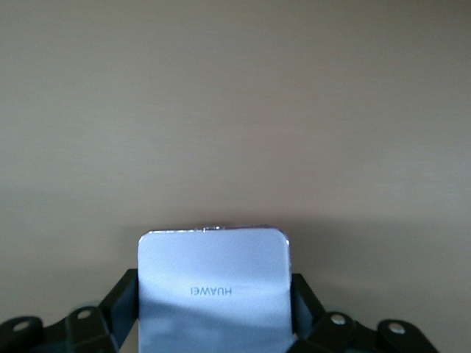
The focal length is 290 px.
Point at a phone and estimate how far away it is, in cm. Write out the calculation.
Pixel: (215, 283)
Edge pixels: (139, 291), (289, 289)
Apparent span = sqrt((289 - 139)**2 + (291 - 289)**2) = 150 px
Real span ~ 7.2 cm
Depth = focal length * real span / apparent span = 290 * 7.2 / 150 = 13.9 cm
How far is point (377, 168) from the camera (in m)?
0.178
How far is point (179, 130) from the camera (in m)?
0.178
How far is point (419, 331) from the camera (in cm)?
9.8
